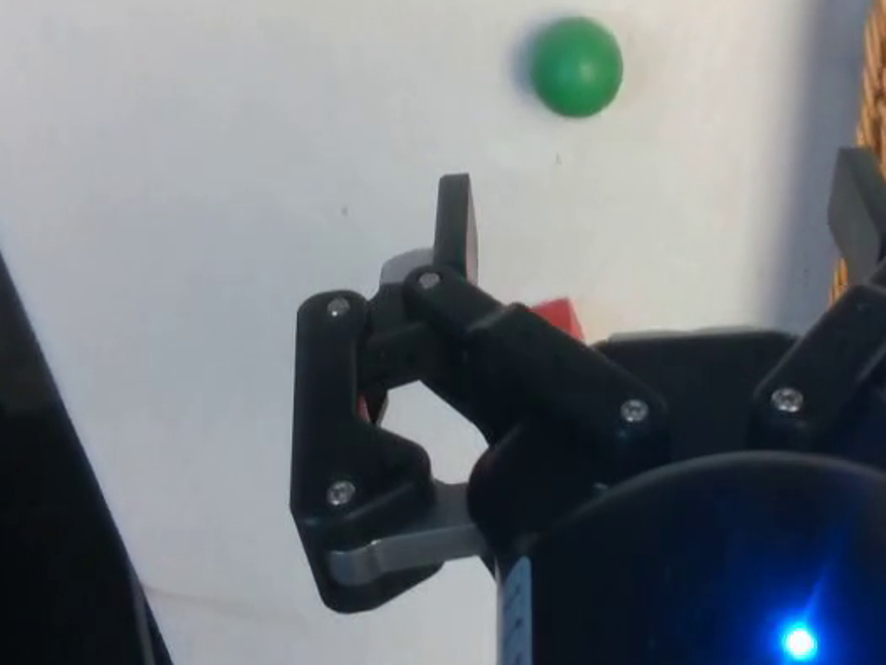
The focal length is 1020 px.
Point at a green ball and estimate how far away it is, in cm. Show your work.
Position in the image: (578, 64)
Opposite edges: (572, 17), (572, 118)
Size in pixels = 118 - 17 = 101 px
True size ≈ 4.3 cm
Depth = focal length × true size / size in pixels = 1020 × 4.3 / 101 = 43.4 cm
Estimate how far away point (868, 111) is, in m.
0.44
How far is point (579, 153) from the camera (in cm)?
51.7
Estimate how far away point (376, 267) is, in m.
0.55
